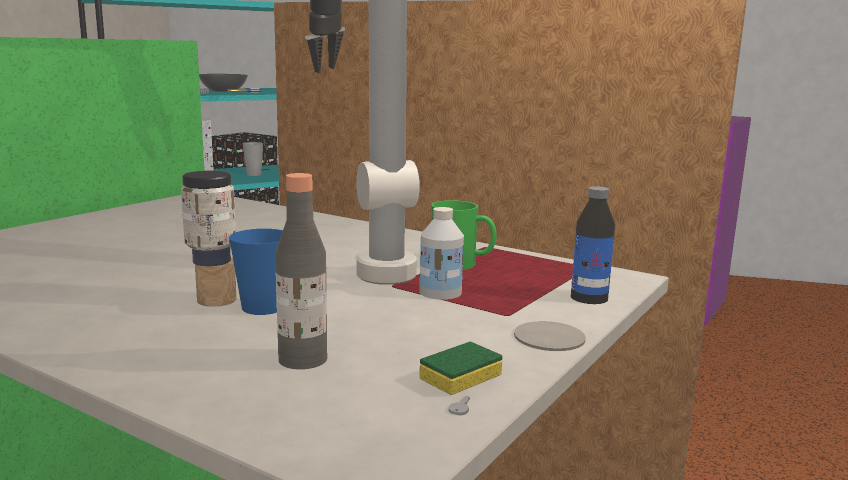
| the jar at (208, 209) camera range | 40.5 inches |
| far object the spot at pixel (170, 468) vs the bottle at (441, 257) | The spot at pixel (170, 468) |
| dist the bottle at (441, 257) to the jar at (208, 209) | 13.6 inches |
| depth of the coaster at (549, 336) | 38.8 inches |
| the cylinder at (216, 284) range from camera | 42.1 inches |
